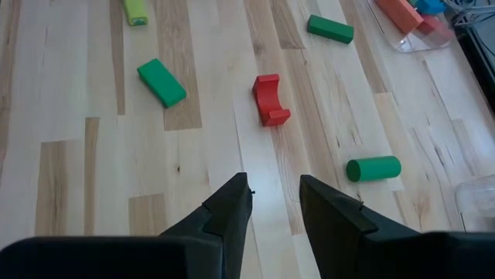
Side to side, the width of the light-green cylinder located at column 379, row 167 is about 1.1 inches.
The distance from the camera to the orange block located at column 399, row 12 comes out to 16.8 inches.
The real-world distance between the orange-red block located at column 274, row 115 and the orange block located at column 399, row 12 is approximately 12.6 inches.
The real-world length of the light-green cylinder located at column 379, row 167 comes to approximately 2.7 inches.
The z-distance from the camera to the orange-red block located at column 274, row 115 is 12.1 inches.
